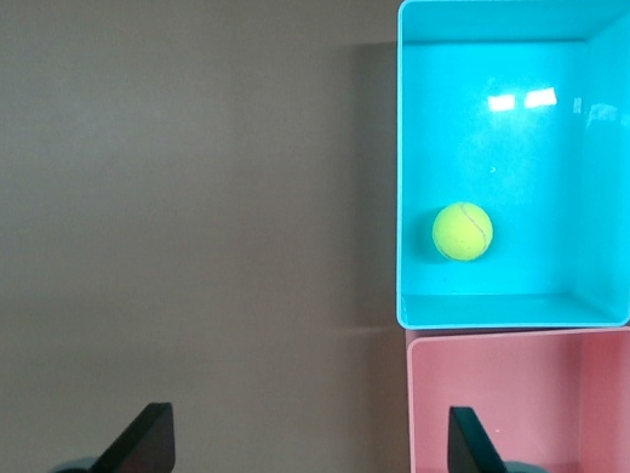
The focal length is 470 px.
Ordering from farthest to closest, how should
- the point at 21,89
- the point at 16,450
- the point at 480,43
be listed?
the point at 16,450
the point at 21,89
the point at 480,43

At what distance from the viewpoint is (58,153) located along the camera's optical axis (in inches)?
22.84

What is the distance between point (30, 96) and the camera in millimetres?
575

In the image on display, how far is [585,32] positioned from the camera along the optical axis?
499mm

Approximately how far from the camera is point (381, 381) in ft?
1.913

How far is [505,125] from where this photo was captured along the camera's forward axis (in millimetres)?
537

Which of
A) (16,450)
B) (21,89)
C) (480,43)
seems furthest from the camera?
(16,450)

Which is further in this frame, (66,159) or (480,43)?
(66,159)

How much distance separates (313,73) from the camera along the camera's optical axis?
0.547m

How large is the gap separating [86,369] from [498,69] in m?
0.624

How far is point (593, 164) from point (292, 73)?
0.360 m

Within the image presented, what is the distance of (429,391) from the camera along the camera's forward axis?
0.578 metres

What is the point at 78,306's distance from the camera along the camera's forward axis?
0.600 metres

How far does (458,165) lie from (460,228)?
0.094m

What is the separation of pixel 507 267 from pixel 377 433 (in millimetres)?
267

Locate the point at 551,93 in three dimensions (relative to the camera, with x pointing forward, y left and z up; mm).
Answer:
(529, -276, 166)

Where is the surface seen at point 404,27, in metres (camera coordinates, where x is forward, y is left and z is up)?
(0.492, -0.094, 0.220)

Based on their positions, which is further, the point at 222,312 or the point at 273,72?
the point at 222,312

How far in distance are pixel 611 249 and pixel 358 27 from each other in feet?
1.219

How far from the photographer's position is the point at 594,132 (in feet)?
1.676

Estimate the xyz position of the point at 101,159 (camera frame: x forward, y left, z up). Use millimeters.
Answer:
(577, 254, 92)

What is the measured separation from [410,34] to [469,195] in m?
0.194
